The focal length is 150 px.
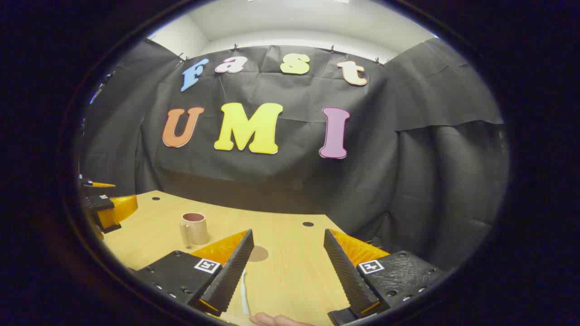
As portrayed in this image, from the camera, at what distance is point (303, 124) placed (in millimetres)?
742

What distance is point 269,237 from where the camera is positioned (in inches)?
19.58

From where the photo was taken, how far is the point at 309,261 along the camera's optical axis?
0.358 meters

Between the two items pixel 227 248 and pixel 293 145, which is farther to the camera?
pixel 293 145

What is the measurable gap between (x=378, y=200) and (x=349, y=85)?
0.838 meters

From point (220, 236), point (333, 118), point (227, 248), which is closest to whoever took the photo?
point (227, 248)

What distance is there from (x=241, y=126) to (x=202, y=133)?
0.252 m

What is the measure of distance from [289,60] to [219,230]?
3.966ft

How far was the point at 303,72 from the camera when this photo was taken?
77.0 centimetres

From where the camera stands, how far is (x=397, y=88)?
634 millimetres

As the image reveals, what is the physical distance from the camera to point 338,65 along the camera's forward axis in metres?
0.748

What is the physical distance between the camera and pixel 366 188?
0.736 metres

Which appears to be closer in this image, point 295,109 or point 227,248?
point 227,248

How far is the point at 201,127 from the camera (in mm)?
726

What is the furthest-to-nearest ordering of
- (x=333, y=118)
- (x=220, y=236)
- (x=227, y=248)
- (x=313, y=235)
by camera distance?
(x=333, y=118)
(x=313, y=235)
(x=220, y=236)
(x=227, y=248)

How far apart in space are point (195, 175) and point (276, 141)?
0.526 metres

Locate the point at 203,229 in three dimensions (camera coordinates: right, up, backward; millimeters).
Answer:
(-282, -230, -365)

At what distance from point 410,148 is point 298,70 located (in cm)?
88.3

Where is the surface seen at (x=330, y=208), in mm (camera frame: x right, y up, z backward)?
(222, -268, -782)

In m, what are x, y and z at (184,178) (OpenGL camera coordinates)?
(-0.645, -0.081, -0.705)

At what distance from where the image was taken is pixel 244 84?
0.746 metres

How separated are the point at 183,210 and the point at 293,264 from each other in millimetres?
606

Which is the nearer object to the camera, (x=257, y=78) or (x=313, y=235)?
(x=313, y=235)
